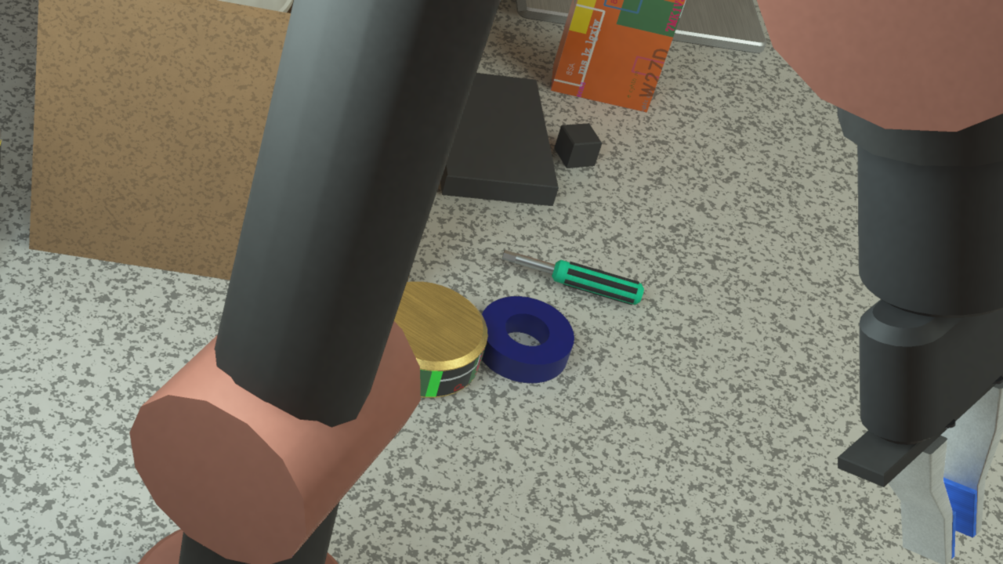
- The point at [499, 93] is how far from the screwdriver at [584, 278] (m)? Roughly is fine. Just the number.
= 0.2
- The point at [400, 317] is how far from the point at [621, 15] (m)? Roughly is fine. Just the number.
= 0.4
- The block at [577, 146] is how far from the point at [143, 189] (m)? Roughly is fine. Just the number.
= 0.4
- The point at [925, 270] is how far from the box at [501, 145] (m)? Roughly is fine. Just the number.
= 0.8
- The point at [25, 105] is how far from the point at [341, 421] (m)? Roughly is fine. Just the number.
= 0.6
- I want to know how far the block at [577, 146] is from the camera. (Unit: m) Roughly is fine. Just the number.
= 1.3
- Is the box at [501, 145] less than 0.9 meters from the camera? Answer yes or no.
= no
